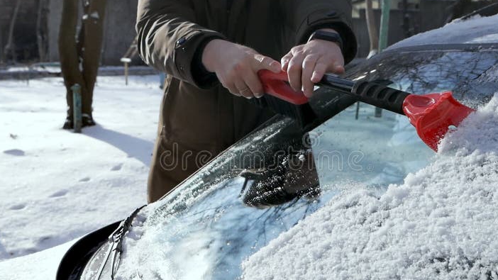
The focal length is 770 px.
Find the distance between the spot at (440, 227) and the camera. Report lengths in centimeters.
114.5 cm, roughly.

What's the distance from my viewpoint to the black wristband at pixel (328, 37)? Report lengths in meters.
That's 1.530 m.

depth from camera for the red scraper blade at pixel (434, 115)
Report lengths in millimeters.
I'd estimate 1272 mm.

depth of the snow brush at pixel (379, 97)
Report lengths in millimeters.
1311 mm.

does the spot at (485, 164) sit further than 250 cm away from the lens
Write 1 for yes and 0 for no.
0

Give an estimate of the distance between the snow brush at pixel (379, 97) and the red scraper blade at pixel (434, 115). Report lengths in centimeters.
Somewhere around 9.8 cm.

